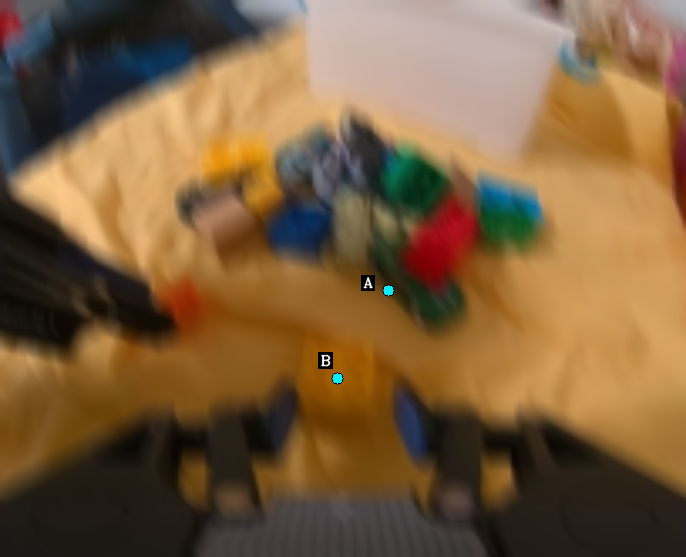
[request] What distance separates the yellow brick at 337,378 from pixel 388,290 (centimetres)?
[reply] 7.1
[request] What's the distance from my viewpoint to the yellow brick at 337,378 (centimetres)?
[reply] 15.8
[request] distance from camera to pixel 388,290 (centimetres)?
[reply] 21.2
